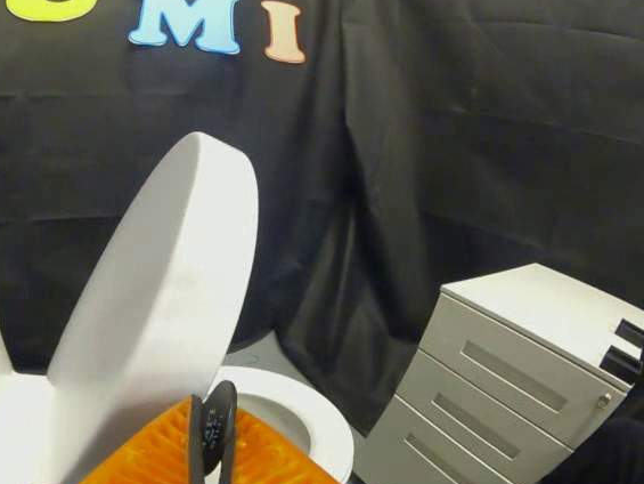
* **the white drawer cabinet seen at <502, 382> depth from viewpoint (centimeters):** 42
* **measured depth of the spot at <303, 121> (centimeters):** 122
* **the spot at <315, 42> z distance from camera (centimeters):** 120
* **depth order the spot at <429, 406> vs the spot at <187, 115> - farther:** spot at <187, 115>
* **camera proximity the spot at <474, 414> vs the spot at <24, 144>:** spot at <474, 414>
